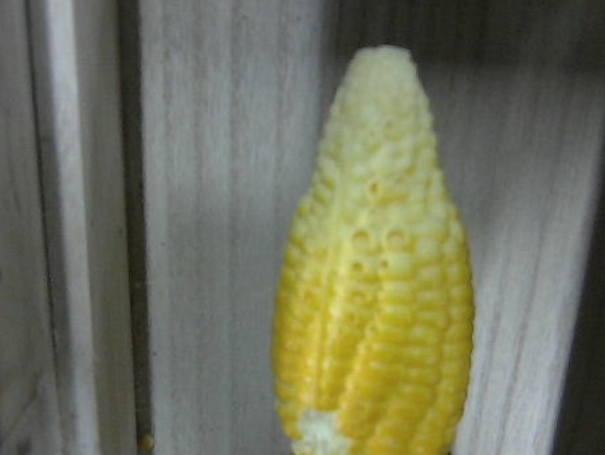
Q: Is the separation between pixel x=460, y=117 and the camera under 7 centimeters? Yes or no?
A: no
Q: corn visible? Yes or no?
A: yes
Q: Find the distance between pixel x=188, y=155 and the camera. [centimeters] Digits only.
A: 17.5
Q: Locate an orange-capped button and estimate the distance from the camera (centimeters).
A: can't see any orange-capped button
